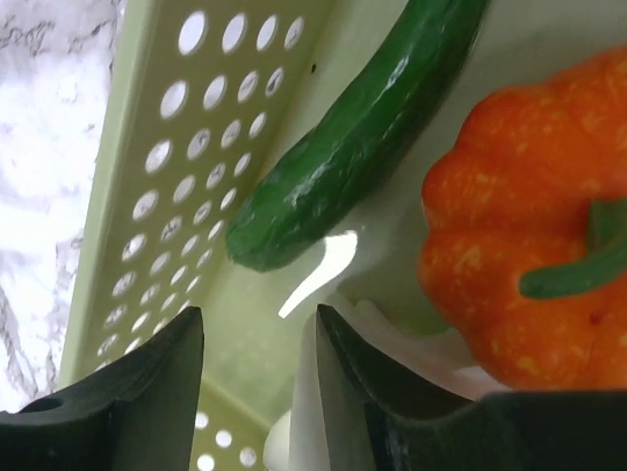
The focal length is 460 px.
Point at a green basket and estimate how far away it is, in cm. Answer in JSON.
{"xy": [168, 183], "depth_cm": 12.2}
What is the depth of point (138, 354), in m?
0.101
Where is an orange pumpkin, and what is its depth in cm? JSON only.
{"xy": [530, 254], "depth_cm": 8.9}
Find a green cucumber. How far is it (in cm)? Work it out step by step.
Position in the image: (367, 127)
Edges: (339, 98), (406, 150)
Span in pixels = √((406 − 339)² + (150 − 98)²) = 85 px
Physical span ≈ 2.5 cm
Distance = focal length × physical span / span in pixels = 460 × 2.5 / 85 = 13.5 cm
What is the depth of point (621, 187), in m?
0.082
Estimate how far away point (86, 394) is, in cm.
7.8
